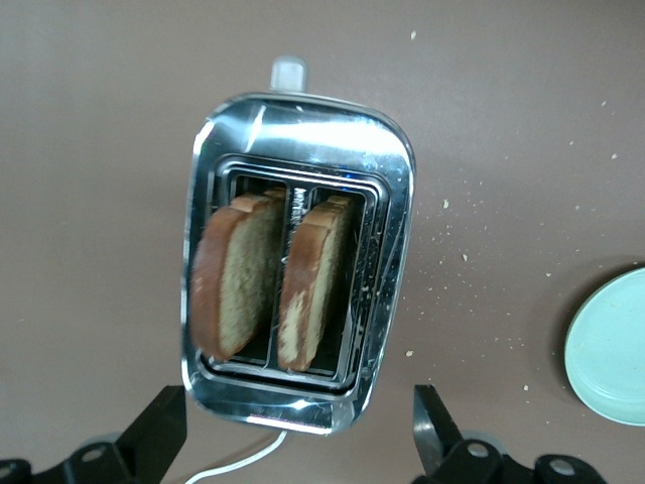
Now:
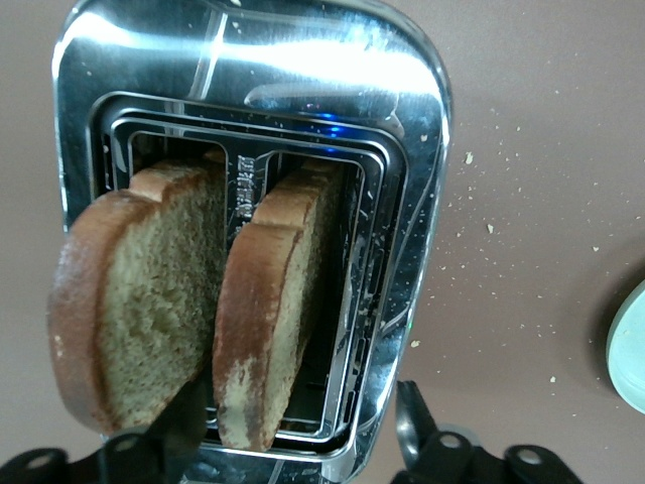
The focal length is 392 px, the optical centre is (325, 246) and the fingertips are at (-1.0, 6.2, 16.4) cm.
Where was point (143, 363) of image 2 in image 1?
[232, 309]
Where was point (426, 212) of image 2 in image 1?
[403, 222]
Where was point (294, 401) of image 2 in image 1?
[318, 360]
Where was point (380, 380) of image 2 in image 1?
[377, 338]
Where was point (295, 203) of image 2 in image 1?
[326, 215]
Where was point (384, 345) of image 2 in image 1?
[379, 308]
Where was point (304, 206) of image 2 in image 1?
[331, 217]
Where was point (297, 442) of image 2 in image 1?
[320, 385]
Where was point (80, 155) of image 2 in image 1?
[204, 187]
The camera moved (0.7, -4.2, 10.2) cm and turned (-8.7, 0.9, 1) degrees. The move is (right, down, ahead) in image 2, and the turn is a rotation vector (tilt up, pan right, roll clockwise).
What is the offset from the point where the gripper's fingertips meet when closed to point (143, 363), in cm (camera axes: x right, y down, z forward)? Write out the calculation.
In image 1: (232, 309)
Lens distortion: small
Corrected for the turn = (232, 309) rotated by (8.7, -0.9, -1) degrees = (227, 251)
Shift in y = 251 - 363 = -112 px
Pixels from centre = 251 - 246 = 5 px
Depth = (focal length · move down - pixels from centre · move ahead) / shift = (392 · (-4.2) - 5 · 10.2) / (-112) = (-1646.4 - 51) / (-112) = -1697.4 / (-112) = 15.2 cm
Right of the camera = (x - centre x) · depth / focal length = (143 - 325) · 15.2 / 392 = -7.1 cm
Down from the camera = (y - centre y) · depth / focal length = (363 - 246) · 15.2 / 392 = 4.5 cm
From the fingertips = (right, down, depth) - fingertips = (-7.1, 4.5, 15.2) - (-1.0, 6.2, 16.4) = (-6.1, -1.7, -1.2) cm
Would closing now pinch that exact spot? no
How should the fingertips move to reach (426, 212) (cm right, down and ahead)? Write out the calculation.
In image 1: (403, 222)
Lens distortion: small
Corrected for the turn = (403, 222) rotated by (8.7, -0.9, -1) degrees = (397, 160)
Shift in y = 160 - 212 = -52 px
Pixels from centre = 160 - 246 = -86 px
Depth = (focal length · move down - pixels from centre · move ahead) / shift = (392 · (-4.2) - (-86) · 10.2) / (-52) = (-1646.4 - (-877.2)) / (-52) = -769.2 / (-52) = 14.8 cm
Right of the camera = (x - centre x) · depth / focal length = (426 - 325) · 14.8 / 392 = 3.8 cm
Down from the camera = (y - centre y) · depth / focal length = (212 - 246) · 14.8 / 392 = -1.3 cm
From the fingertips = (right, down, depth) - fingertips = (3.8, -1.3, 14.8) - (-1.0, 6.2, 16.4) = (4.8, -7.5, -1.6) cm
Would closing now pinch that exact spot? no
